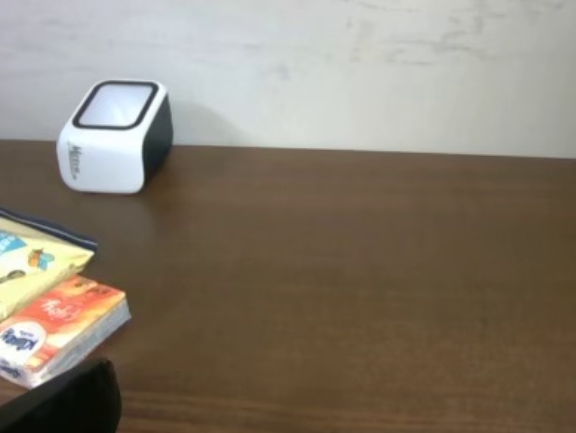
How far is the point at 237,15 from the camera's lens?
56.1cm

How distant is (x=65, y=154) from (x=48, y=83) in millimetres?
173

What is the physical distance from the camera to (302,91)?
1.955ft

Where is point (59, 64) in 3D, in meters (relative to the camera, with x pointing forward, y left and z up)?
(0.623, 0.276, 0.186)

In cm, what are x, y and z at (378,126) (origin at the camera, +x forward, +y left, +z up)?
(60.6, -11.7, 11.5)

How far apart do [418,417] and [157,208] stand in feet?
1.095

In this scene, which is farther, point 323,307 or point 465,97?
point 465,97

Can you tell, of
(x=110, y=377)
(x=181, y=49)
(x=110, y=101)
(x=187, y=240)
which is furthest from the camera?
(x=181, y=49)

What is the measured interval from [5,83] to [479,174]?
601 millimetres

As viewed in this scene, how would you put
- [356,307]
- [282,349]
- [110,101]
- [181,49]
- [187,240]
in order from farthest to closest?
[181,49]
[110,101]
[187,240]
[356,307]
[282,349]

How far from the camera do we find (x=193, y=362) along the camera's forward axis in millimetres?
325

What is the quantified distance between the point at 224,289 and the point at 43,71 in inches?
16.59

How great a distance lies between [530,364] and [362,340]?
0.114m

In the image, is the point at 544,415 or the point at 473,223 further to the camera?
the point at 473,223

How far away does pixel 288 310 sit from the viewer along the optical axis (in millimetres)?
362

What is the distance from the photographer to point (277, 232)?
1.503 feet

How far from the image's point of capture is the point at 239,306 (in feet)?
1.215

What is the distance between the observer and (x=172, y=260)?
427 millimetres

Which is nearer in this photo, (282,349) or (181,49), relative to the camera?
(282,349)

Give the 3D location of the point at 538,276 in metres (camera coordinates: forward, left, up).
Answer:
(0.383, -0.211, -0.051)

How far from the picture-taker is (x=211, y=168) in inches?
23.04

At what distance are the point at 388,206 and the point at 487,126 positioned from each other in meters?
0.205

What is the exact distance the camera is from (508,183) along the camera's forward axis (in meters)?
0.531
